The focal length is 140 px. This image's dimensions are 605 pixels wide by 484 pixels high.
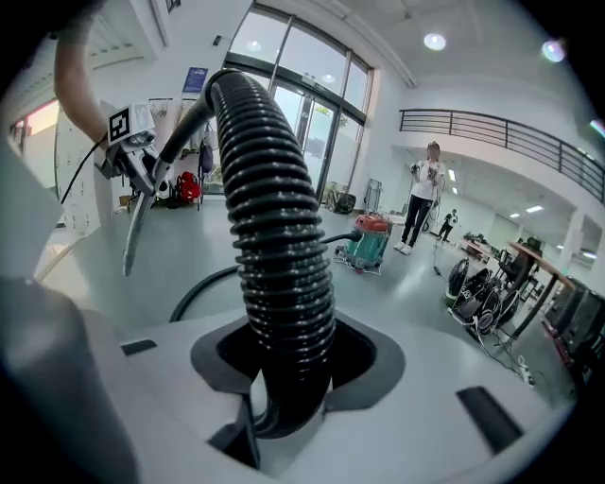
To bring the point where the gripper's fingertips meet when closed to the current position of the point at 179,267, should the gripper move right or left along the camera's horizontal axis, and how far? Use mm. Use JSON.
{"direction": "left", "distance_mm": 753}

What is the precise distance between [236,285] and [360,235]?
957 millimetres

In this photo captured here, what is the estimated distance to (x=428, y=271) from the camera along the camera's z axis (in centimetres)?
136.9

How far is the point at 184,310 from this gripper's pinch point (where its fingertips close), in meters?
0.712

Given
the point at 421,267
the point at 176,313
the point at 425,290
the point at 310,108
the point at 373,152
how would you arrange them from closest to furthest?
the point at 176,313, the point at 425,290, the point at 421,267, the point at 310,108, the point at 373,152

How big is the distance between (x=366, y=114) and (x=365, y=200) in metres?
2.496

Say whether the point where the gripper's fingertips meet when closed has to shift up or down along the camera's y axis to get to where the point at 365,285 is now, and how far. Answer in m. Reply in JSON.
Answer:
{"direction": "down", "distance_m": 0.311}

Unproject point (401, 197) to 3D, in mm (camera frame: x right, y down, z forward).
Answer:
(4180, -1617, 5029)

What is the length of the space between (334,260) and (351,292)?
38.8 centimetres

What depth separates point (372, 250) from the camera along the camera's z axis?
3.577ft

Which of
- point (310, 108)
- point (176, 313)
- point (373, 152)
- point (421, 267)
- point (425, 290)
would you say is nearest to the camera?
point (176, 313)

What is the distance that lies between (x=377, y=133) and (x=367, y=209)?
2.208 meters

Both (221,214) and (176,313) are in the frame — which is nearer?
(176,313)

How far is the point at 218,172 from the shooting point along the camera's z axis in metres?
2.290

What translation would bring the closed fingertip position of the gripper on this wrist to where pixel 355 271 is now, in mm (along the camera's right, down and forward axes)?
(476, 242, 1016)

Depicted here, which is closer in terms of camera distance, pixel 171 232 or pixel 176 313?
pixel 176 313

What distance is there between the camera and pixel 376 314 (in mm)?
723

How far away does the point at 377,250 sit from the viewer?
1.100m

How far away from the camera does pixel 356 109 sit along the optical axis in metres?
2.826

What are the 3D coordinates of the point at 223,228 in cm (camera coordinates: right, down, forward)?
(-79.3, -8.5, 138.7)

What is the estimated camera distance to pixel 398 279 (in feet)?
3.663

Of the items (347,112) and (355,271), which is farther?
(347,112)

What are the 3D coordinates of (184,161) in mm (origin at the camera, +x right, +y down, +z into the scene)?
(-1603, -1053, 1534)

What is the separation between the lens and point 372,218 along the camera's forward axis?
1.078 metres

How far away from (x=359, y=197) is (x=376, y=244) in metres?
3.186

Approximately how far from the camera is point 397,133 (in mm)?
3378

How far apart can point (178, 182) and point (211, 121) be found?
1.214 metres
